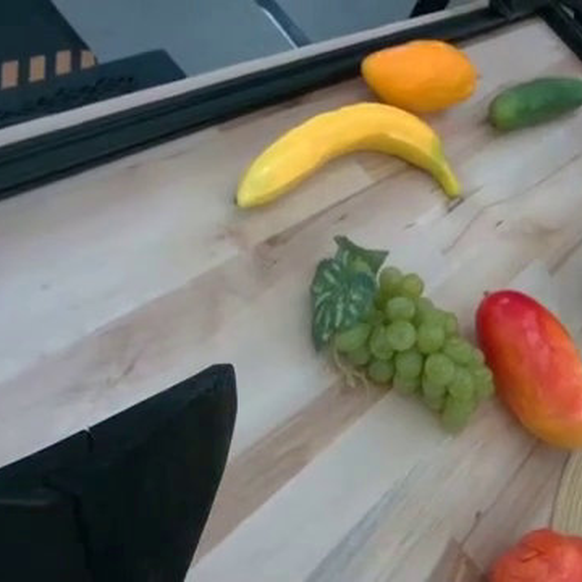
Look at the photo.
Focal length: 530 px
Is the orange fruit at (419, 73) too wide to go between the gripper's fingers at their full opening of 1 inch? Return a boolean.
true
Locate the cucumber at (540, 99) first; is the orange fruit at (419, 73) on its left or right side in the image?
left
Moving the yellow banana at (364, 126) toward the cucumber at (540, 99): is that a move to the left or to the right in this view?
right
